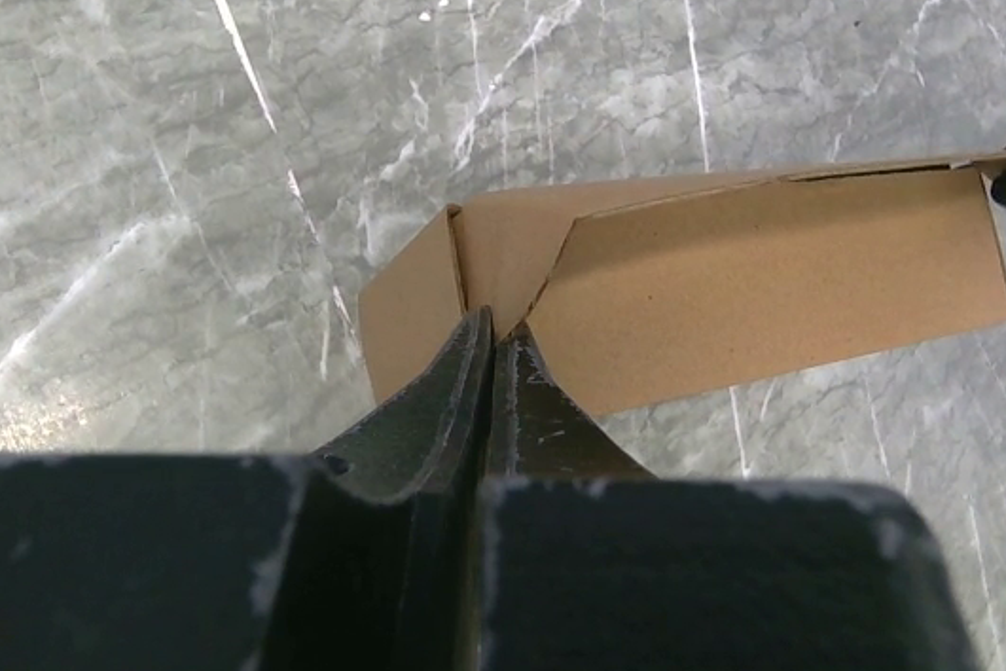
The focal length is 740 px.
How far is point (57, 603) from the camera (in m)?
0.03
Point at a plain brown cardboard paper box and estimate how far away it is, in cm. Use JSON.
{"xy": [658, 289], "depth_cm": 17.4}
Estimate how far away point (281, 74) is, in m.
0.25
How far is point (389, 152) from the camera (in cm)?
25.8
